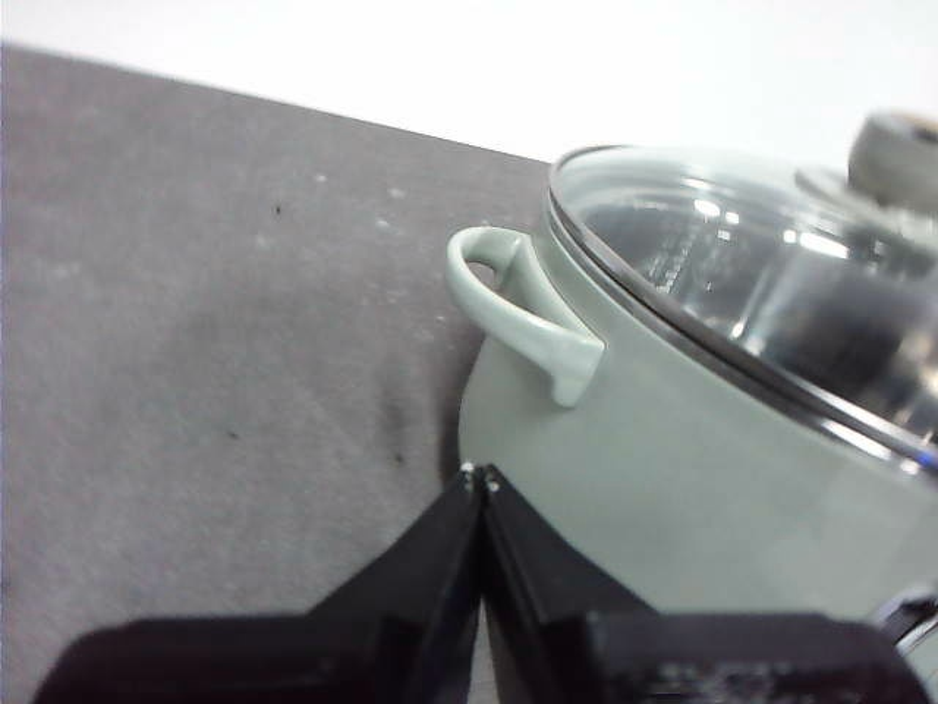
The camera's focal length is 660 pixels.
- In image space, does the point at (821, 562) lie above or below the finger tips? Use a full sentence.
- In the image, the point at (821, 562) is below the finger tips.
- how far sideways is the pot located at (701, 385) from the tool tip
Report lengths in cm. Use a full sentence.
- The horizontal offset in the image from the tool tip to the pot located at (701, 385) is 5.7 centimetres right.
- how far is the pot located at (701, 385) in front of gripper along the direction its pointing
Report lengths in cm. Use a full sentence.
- The forward offset of the pot located at (701, 385) from the gripper's fingertips along the gripper's pointing direction is 4.4 centimetres.
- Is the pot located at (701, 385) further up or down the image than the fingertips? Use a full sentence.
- In the image, the pot located at (701, 385) appears further up.
